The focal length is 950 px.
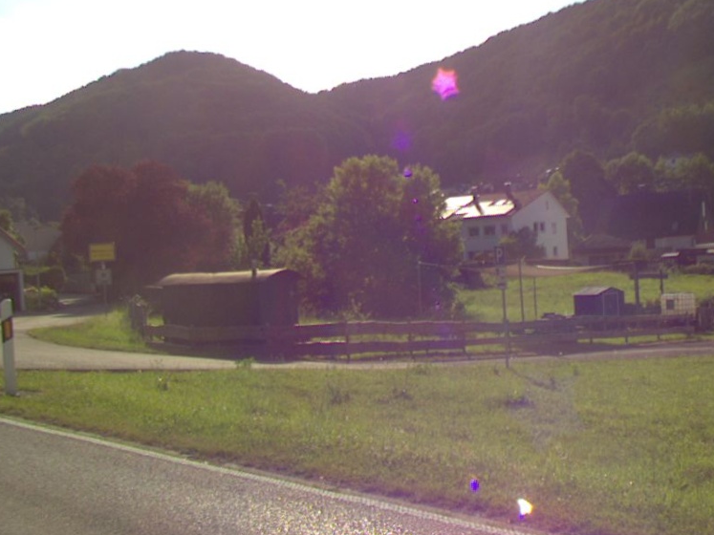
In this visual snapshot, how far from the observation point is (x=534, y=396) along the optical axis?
13.8m

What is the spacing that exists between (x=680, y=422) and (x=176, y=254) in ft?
183

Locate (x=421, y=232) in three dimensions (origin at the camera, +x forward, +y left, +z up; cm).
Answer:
(5180, -364, 187)

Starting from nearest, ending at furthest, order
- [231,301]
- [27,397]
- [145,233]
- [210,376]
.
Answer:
[27,397] < [210,376] < [231,301] < [145,233]

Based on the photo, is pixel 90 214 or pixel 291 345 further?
pixel 90 214

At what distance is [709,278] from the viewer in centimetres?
7538

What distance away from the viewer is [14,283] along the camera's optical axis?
56.1 metres

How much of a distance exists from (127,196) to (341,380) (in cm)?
5379

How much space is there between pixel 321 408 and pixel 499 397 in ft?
8.38

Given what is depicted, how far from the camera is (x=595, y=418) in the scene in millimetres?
11952

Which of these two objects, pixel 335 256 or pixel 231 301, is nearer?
pixel 231 301

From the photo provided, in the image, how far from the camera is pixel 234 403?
13535 mm

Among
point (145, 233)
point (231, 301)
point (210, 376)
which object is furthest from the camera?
point (145, 233)

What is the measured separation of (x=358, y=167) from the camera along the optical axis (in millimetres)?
52526

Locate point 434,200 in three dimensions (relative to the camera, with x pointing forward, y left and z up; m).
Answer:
(54.17, -4.51, 3.75)

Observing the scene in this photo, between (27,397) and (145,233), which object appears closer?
(27,397)

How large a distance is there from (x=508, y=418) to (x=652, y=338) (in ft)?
79.6

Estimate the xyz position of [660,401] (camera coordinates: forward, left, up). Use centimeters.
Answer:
(1363, -444, -190)

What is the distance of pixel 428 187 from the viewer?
170 feet

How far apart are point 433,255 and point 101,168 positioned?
96.5 ft

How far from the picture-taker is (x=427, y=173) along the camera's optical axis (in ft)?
173

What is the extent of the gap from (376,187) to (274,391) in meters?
37.1

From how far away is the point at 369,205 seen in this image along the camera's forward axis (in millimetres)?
52110
